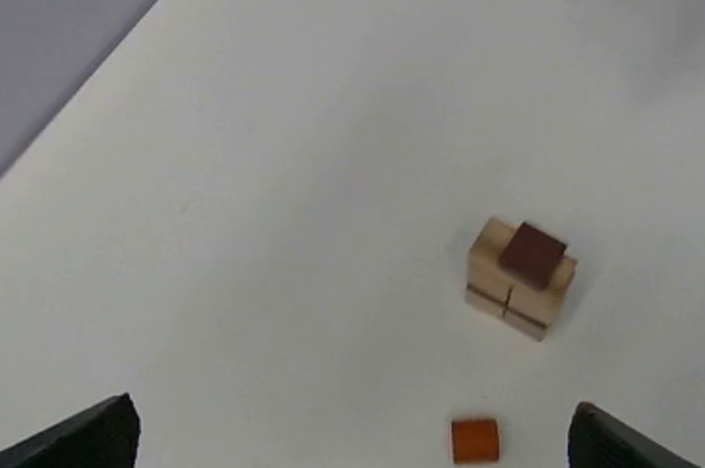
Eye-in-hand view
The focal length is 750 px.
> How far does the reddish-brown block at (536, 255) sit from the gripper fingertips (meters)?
0.303 m.
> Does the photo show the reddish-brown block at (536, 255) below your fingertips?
No.
